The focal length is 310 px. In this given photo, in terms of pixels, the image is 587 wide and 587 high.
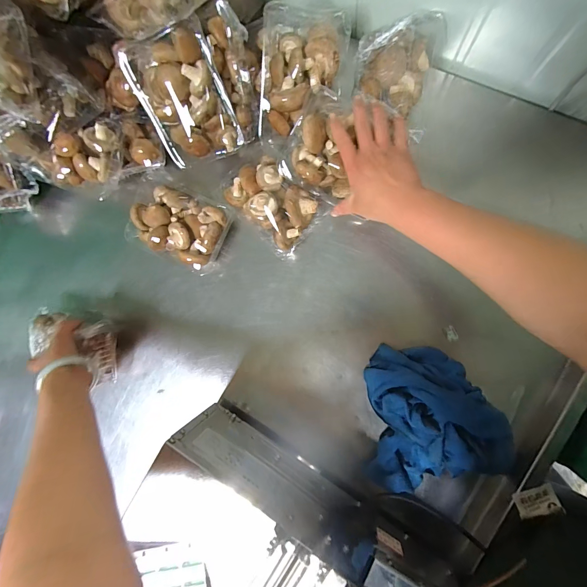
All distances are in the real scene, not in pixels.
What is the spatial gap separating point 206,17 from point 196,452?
56.4 cm

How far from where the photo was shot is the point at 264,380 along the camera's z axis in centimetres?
54.2

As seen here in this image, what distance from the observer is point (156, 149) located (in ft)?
1.70

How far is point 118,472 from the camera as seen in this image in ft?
1.85

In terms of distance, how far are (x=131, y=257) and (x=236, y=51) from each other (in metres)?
0.37

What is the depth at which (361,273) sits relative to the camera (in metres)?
0.52

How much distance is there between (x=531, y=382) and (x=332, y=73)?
0.53 m

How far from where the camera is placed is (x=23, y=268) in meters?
0.69

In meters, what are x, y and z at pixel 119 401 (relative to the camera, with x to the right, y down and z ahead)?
(-0.319, 0.199, 0.567)

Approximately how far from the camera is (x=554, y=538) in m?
0.38

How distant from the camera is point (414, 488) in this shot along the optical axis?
0.48 meters

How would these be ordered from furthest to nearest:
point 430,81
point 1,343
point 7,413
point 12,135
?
point 7,413, point 1,343, point 430,81, point 12,135

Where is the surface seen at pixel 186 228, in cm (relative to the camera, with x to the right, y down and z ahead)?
(-17.3, -10.5, 49.9)

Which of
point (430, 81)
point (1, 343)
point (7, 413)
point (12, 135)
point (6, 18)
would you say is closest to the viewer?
point (6, 18)

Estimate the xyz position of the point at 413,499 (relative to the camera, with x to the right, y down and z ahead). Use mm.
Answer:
(185, 316, 472)

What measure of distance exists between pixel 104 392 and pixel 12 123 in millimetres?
438

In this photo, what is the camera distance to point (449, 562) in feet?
1.50

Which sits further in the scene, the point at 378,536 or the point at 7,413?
the point at 7,413

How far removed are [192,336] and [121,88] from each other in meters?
0.40

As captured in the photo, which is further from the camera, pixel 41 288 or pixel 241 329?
pixel 41 288

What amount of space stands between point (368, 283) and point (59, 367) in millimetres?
472

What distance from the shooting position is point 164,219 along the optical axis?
50.3 cm

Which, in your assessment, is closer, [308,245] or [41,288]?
[308,245]
